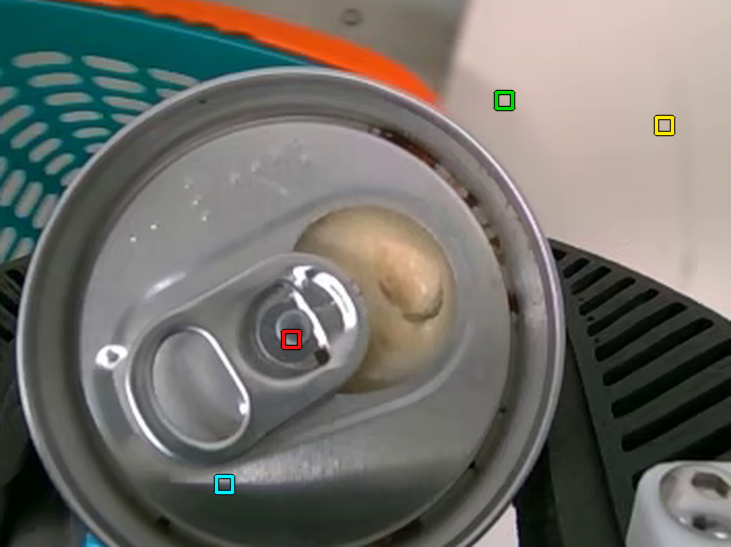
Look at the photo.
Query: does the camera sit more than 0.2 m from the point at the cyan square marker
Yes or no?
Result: No
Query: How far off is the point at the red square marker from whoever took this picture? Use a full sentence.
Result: The point at the red square marker lies at roughly 0.088 m from the camera.
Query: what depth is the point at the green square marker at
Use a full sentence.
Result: The image puts the point at the green square marker at a depth of 0.382 m.
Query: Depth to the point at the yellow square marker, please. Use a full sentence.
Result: Relative to the camera, the point at the yellow square marker sits at a depth of 0.378 m.
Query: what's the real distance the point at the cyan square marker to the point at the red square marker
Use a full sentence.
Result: The actual distance between the point at the cyan square marker and the point at the red square marker is close to 0.017 m.
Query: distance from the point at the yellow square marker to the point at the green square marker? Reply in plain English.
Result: Straight-line distance, the point at the yellow square marker to the point at the green square marker: 0.076 m.
